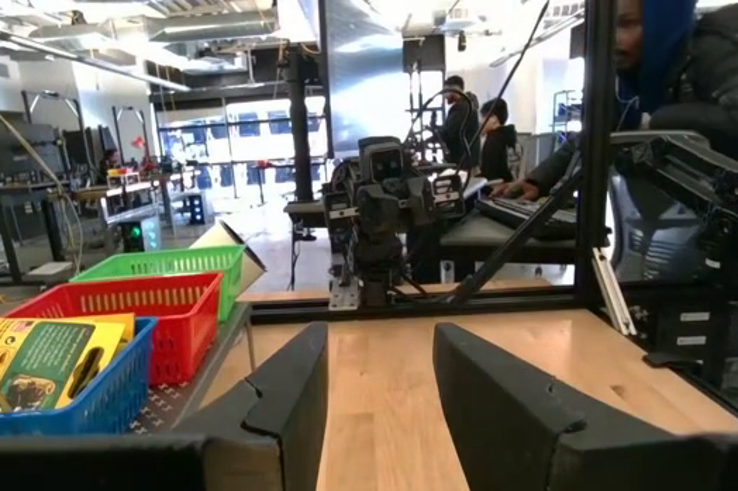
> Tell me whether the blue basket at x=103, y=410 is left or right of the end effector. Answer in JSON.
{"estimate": "left"}
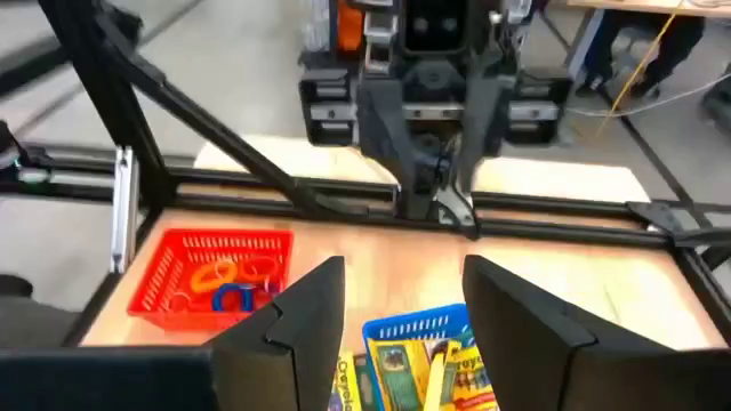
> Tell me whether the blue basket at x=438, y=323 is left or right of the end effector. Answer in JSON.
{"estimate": "right"}
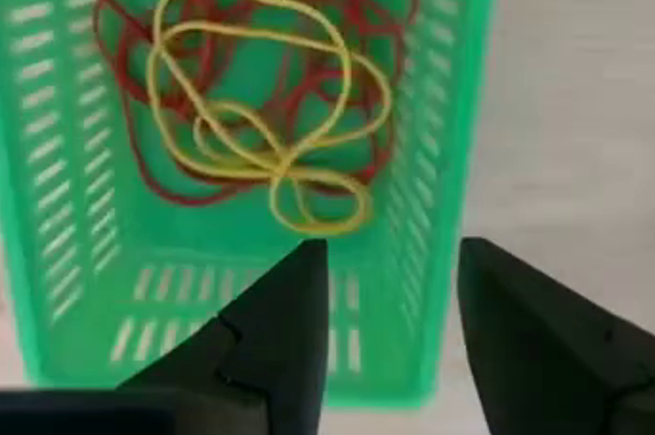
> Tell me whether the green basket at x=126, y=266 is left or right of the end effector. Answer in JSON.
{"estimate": "left"}
